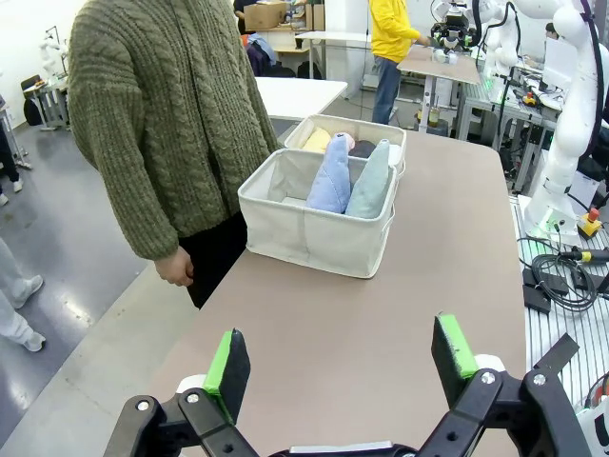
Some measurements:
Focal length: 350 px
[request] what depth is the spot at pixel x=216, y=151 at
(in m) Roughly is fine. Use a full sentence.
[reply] Seen from the camera, the spot at pixel x=216, y=151 lies at a depth of 0.67 metres.
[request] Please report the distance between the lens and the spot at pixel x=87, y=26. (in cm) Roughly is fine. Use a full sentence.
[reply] From the lens, the spot at pixel x=87, y=26 is about 42 centimetres away.
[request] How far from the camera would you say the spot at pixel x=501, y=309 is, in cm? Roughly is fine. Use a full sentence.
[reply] The z-distance from the camera to the spot at pixel x=501, y=309 is 58 centimetres.
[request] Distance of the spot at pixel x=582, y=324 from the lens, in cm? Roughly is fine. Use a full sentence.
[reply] The distance from the camera to the spot at pixel x=582, y=324 is 68 centimetres.
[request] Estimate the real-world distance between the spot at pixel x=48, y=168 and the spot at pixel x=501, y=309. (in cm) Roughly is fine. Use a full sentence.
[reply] Measured point to point, the spot at pixel x=48, y=168 and the spot at pixel x=501, y=309 are 412 centimetres apart.
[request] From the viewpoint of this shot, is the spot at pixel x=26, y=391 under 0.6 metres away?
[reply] No
